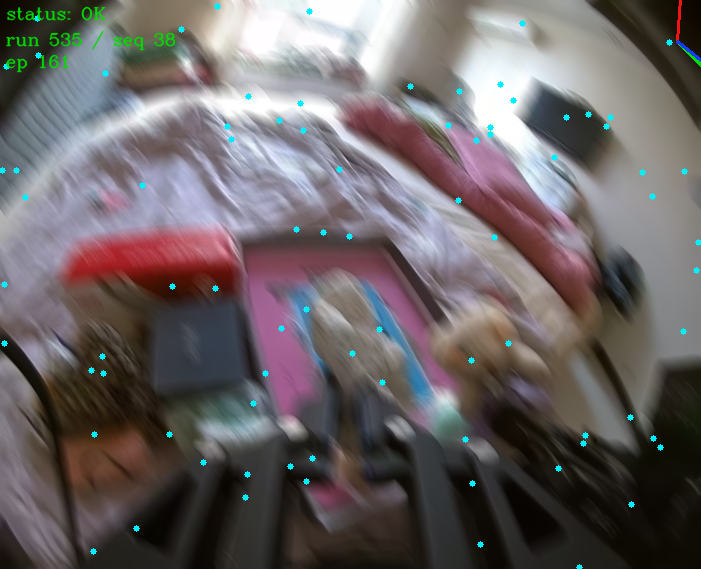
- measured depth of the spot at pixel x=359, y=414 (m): 0.09
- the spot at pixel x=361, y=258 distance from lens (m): 0.38
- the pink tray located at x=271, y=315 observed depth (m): 0.27
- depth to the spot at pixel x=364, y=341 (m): 0.11
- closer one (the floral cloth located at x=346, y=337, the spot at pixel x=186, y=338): floral cloth located at x=346, y=337
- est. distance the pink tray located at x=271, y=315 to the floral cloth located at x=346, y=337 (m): 0.18
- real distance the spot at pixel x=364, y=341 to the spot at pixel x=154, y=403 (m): 0.16
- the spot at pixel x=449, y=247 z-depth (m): 0.49
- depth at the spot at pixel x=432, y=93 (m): 2.52
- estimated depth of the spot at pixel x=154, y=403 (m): 0.15
